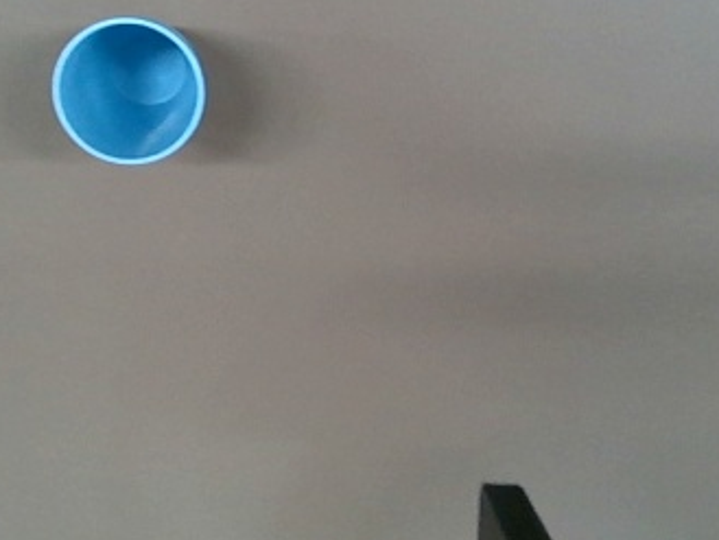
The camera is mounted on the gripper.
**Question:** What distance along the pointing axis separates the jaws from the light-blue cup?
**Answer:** 39.9 cm

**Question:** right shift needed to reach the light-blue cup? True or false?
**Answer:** false

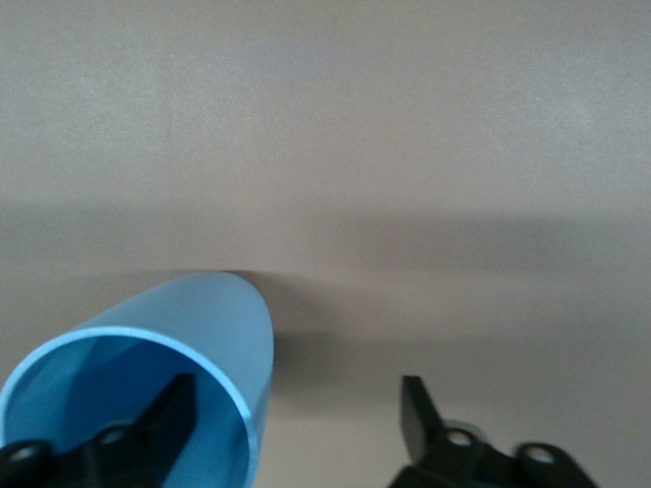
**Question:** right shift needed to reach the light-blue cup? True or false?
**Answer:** false

